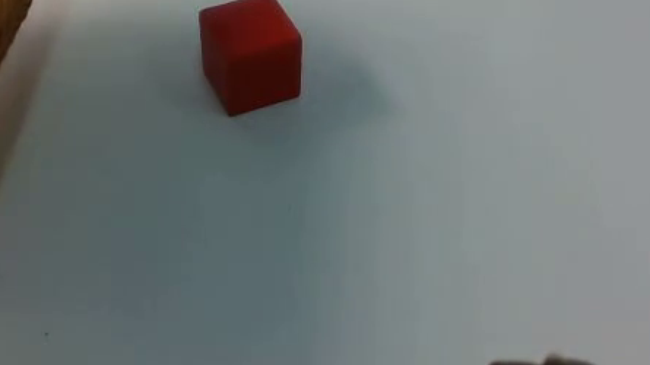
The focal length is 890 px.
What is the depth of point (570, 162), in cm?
51.5
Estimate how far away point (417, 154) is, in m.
0.527
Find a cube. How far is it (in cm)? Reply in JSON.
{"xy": [249, 50], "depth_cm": 52.4}
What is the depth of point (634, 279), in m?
0.460
